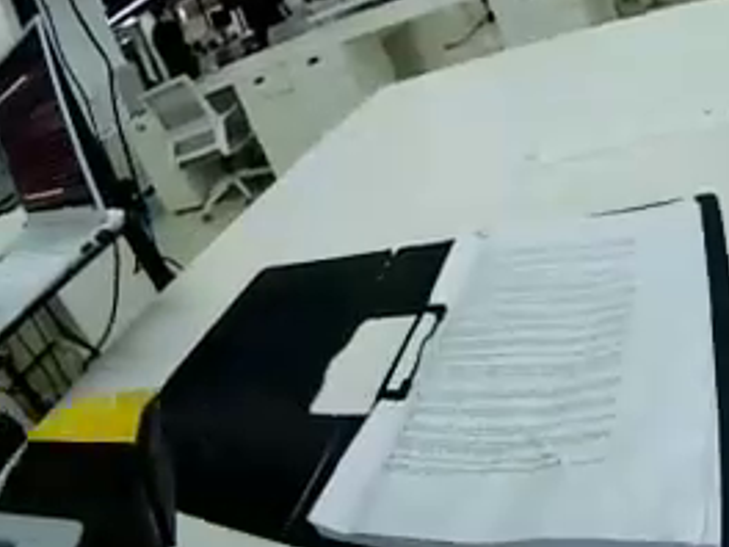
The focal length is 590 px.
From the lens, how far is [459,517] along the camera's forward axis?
10.26 inches

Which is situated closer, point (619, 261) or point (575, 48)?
point (619, 261)

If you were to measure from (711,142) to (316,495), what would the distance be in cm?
39.6

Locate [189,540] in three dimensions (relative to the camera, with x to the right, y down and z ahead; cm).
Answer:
(-11.4, 16.7, 32.6)

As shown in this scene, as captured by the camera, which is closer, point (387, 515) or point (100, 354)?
point (387, 515)

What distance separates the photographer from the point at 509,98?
63.6 centimetres

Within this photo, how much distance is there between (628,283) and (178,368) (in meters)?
0.358

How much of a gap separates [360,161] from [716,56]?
1.389 feet

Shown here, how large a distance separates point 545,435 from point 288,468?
0.512 ft

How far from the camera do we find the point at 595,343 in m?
0.301

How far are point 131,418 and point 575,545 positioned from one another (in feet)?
0.681

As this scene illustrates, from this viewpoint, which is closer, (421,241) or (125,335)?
(421,241)

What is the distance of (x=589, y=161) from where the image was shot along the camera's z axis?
460 mm

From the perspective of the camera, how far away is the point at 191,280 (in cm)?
60.3

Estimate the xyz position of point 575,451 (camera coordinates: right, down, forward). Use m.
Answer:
(0.094, 0.087, 0.254)

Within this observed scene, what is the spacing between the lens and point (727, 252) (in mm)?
309

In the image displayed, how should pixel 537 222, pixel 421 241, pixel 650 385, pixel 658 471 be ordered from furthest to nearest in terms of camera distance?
1. pixel 421 241
2. pixel 537 222
3. pixel 650 385
4. pixel 658 471

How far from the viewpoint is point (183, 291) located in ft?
1.931

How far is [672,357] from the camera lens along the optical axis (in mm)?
267

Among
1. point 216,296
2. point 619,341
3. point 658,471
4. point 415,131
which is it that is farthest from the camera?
point 415,131

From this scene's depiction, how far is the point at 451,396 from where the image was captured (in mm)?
321

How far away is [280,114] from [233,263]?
2.491m

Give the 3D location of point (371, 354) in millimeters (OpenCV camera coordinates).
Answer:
(3, 53, 382)
